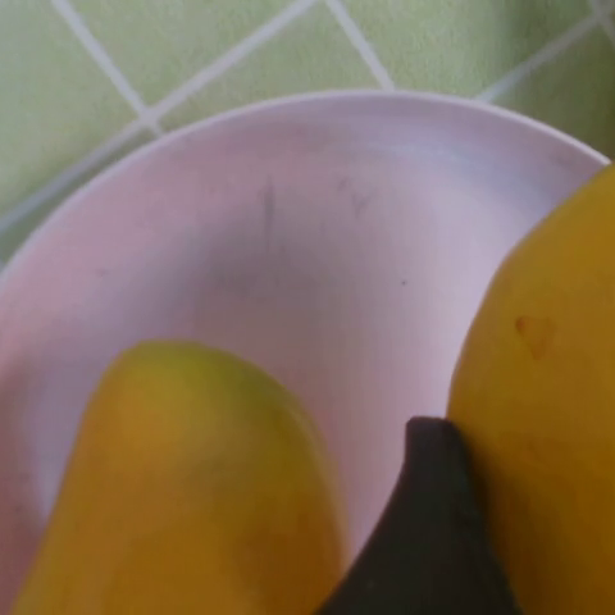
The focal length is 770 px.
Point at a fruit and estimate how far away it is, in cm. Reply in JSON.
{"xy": [196, 505], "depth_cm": 13.6}
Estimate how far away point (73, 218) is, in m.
0.17
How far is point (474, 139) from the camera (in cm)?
17.2
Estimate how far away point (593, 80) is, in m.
0.18
